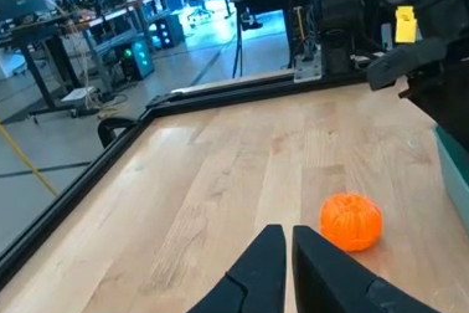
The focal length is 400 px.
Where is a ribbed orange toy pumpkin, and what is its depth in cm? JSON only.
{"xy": [351, 216], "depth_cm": 32.7}
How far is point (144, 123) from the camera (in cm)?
75.8
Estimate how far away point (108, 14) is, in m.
4.117
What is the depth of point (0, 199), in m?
2.837
